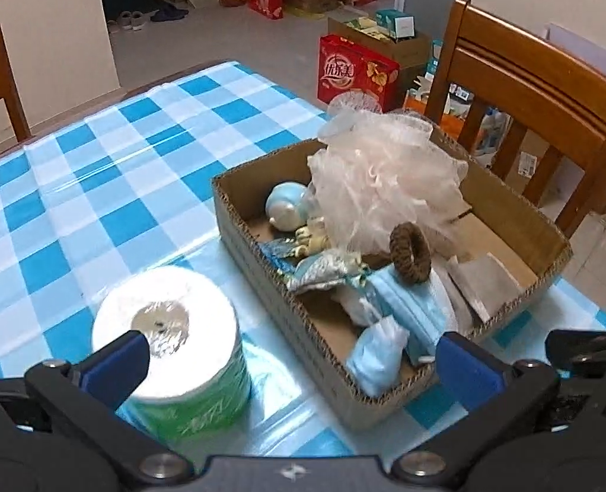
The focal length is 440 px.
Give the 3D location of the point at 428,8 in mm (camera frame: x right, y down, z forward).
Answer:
(652, -1216, 1975)

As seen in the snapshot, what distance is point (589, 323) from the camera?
390 millimetres

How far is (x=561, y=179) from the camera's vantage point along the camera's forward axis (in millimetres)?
1660

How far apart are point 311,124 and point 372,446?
1.445 ft

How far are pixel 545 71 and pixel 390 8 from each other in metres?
2.965

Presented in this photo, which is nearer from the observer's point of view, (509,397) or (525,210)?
(509,397)

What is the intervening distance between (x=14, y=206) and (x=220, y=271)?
0.314 m

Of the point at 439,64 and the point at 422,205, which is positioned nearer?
the point at 422,205

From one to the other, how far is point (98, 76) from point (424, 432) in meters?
2.230

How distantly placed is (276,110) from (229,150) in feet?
0.383

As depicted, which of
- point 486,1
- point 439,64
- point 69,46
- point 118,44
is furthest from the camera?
point 118,44

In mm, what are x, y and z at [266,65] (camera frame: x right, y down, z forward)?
(-207, -1033, 2386)

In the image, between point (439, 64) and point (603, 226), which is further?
point (603, 226)

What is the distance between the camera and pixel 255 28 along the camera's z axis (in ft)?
9.202

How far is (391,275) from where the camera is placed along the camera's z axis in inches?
13.49

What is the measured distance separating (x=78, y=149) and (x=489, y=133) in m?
1.562

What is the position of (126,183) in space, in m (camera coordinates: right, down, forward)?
(-0.221, -0.078, 0.522)

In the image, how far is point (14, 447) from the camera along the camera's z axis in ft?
0.184

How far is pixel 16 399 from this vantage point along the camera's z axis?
0.264 feet

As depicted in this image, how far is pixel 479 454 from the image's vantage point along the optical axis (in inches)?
2.52

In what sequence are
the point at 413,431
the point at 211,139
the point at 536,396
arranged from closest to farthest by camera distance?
the point at 536,396
the point at 413,431
the point at 211,139

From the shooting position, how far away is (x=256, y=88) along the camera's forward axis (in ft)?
2.230

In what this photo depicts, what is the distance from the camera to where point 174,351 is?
0.264m
